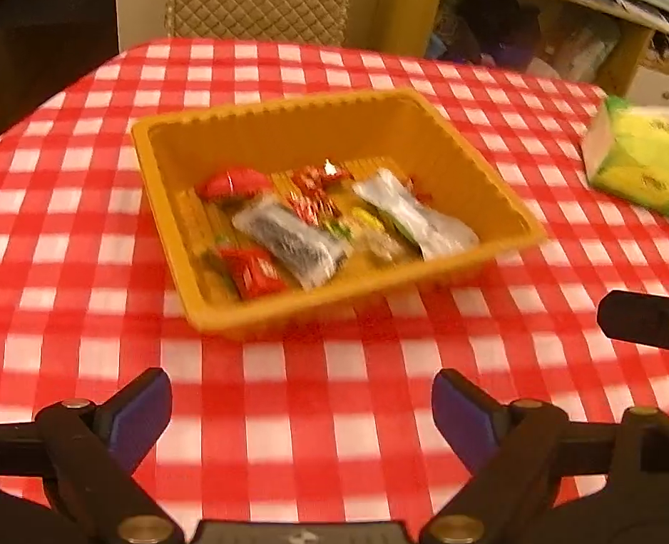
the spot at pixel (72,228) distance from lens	39 cm
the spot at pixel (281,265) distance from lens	40 cm
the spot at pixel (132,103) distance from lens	51 cm
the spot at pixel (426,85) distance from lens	64 cm
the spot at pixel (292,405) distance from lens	33 cm
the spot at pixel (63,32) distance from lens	208 cm
